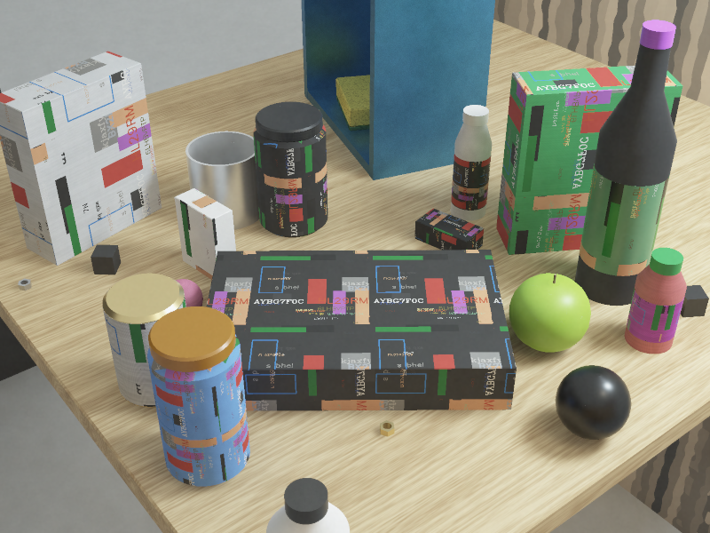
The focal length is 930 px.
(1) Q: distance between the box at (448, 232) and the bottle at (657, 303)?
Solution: 0.266 metres.
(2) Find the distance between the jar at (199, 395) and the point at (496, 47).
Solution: 1.052 metres.
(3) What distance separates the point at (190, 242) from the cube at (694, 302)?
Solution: 0.553 metres.
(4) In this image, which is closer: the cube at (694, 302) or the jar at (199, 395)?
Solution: The jar.
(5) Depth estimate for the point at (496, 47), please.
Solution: 1.604 metres.
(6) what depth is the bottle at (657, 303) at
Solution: 0.914 metres.
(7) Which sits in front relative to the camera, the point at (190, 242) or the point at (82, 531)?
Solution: The point at (190, 242).
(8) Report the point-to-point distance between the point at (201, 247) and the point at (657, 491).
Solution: 1.183 metres.
